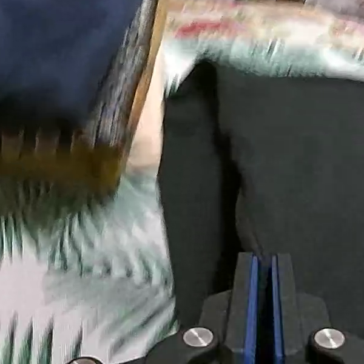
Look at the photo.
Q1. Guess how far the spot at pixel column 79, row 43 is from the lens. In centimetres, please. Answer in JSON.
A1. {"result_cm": 22.5}

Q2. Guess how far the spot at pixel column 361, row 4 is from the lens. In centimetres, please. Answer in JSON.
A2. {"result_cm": 192.2}

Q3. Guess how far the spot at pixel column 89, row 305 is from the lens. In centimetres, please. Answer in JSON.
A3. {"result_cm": 20.0}

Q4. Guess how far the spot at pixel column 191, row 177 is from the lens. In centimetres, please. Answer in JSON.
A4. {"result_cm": 26.3}

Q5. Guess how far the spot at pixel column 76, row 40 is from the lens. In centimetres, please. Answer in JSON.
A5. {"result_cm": 22.9}

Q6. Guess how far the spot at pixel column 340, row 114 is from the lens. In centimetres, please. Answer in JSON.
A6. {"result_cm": 30.5}

